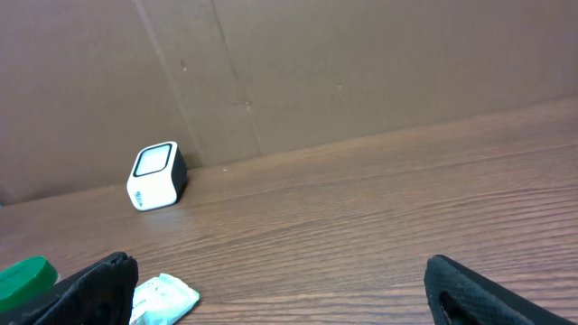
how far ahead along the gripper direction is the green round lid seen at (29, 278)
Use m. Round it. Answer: 0.16 m
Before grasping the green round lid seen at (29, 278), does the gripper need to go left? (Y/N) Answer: Y
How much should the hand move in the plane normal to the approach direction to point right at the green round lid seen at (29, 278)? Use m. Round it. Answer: left by 0.28 m and down by 0.17 m
